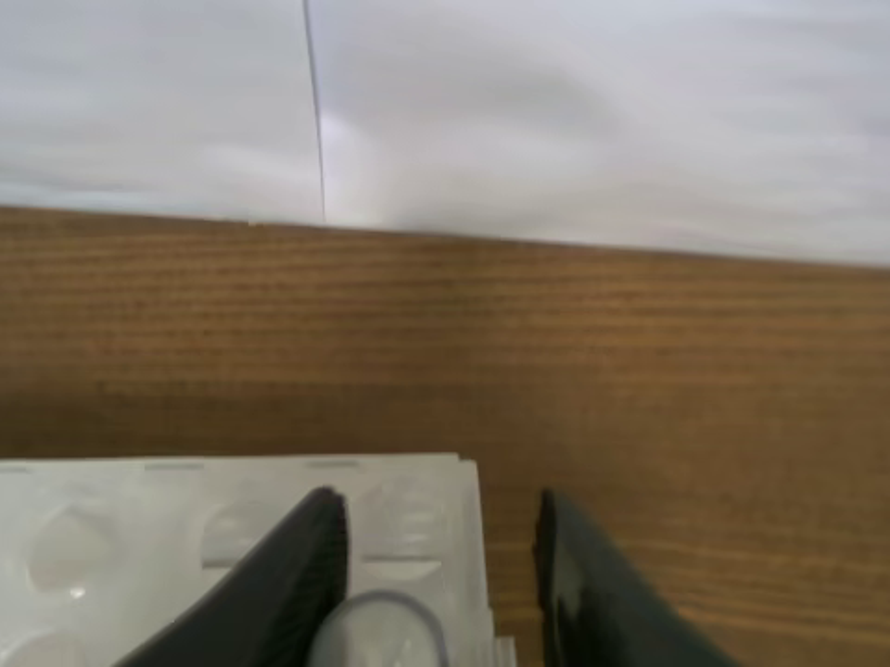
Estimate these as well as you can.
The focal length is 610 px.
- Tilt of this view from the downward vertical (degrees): 33
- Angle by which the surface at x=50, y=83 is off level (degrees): 89
